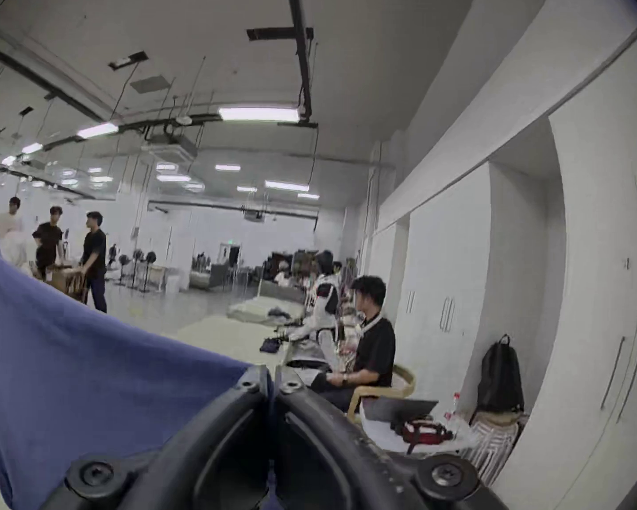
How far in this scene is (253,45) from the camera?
3.56 metres

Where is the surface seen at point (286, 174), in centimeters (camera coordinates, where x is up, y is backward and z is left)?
(258.3, -777.6, 97.4)

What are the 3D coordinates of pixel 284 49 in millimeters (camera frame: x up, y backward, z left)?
(3875, -3685, 455)

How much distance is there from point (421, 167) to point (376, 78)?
8.639 ft

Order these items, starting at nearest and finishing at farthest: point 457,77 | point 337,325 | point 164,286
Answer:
point 337,325, point 457,77, point 164,286

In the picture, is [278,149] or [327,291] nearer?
[327,291]

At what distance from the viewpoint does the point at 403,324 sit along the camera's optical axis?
2972 millimetres

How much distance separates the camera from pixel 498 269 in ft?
4.95

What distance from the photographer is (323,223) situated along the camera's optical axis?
810.6cm

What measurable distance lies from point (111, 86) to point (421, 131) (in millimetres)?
7667

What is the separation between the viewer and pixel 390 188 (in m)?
6.17

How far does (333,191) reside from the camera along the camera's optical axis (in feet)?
26.36

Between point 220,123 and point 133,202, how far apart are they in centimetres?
390.3

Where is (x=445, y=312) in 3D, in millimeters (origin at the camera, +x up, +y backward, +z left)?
(-485, -2005, -1119)

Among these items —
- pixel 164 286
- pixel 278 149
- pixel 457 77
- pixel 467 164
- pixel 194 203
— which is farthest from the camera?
pixel 194 203

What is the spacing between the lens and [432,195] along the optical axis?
2.64 metres

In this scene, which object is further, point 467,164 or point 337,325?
point 337,325

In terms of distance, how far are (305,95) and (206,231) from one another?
5761 mm

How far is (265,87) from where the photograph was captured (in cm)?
482.1

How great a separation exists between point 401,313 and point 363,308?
1683 millimetres

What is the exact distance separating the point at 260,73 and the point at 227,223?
15.476 feet

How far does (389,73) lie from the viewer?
408.6 cm

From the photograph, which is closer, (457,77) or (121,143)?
(457,77)
